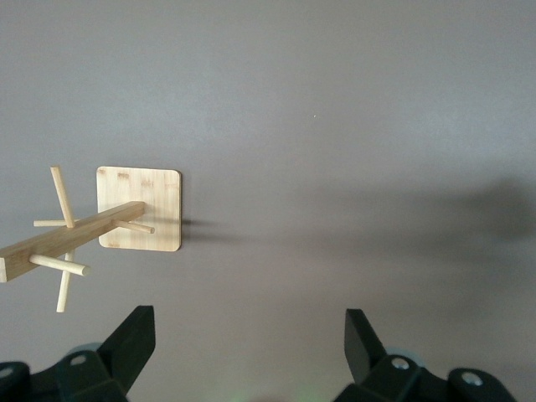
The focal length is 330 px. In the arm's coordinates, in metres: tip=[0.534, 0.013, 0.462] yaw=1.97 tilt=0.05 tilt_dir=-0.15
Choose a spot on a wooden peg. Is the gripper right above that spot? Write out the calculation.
Wooden peg: at (140, 228)
Going straight down, the gripper lands at: (271, 206)
Gap right in the picture ≈ -0.189 m
Gap up in the picture ≈ -0.008 m
Picture right, in the arm's axes = (cos(yaw), sin(yaw)) = (cos(1.97), sin(1.97)) = (-0.389, 0.921)
Picture up, in the arm's axes = (-sin(yaw), cos(yaw)) = (-0.921, -0.389)
Move = gap right · picture right + gap up · picture up = -0.189 · (-0.389, 0.921) + (-0.008) · (-0.921, -0.389) = (0.081, -0.171) m
Goal = tip + move = (0.534, 0.013) + (0.081, -0.171) = (0.615, -0.158) m
Length of the move = √(0.081² + (-0.171)²) = 0.189 m
Lined up (within 0.02 m)? 0.189 ≥ 0.02, so no
